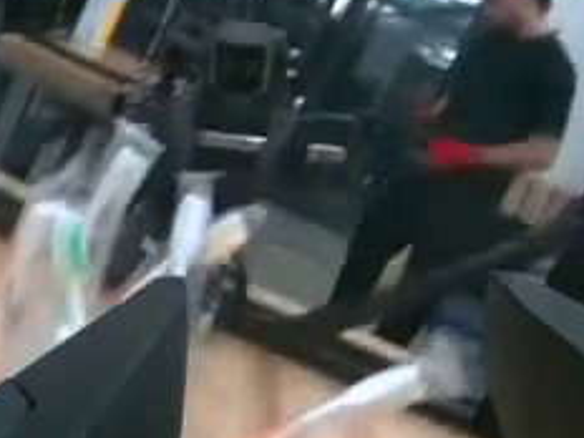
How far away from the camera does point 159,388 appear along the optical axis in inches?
3.39

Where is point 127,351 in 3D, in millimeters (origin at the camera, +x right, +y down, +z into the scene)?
(-16, 13, 80)

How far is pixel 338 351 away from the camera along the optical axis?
31.92 inches

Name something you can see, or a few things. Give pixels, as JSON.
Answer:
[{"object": "cup", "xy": [91, 245]}]

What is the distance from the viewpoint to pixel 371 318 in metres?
0.789

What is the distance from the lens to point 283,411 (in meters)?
0.672

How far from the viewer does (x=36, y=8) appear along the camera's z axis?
165.71 inches

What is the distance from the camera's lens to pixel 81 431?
2.54 inches

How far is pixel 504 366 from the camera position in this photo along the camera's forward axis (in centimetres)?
10.0

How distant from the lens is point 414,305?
788 mm
